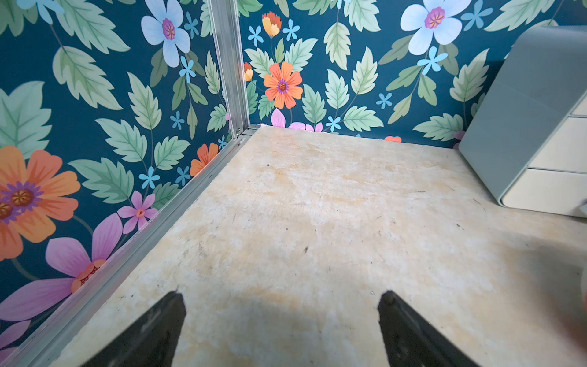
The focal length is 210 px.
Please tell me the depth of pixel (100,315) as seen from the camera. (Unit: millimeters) Approximately 188mm
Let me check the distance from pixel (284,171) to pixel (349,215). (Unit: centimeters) Approximately 13cm
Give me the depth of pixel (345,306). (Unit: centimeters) Approximately 18cm
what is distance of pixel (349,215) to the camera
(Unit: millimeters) Approximately 267mm
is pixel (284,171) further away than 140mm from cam Yes
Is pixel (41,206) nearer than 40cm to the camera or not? Yes
